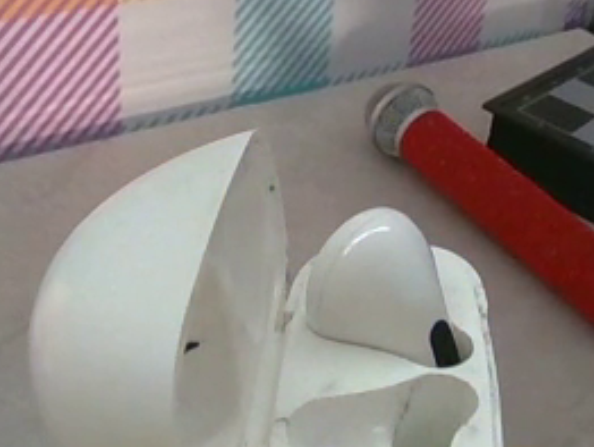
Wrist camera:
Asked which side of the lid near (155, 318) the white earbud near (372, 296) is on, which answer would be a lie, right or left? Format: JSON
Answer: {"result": "left"}
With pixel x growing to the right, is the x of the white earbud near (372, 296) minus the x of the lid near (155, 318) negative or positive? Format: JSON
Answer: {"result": "positive"}
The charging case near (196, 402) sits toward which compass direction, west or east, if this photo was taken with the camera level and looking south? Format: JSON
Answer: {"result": "east"}
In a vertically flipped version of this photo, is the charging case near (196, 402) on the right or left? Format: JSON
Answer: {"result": "left"}
